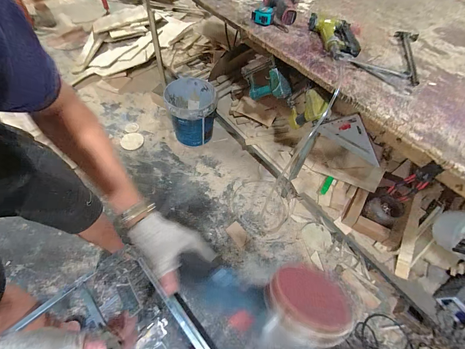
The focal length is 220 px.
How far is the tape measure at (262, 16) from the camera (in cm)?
74.6
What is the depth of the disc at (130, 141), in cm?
141.5
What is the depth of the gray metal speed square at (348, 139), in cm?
67.7
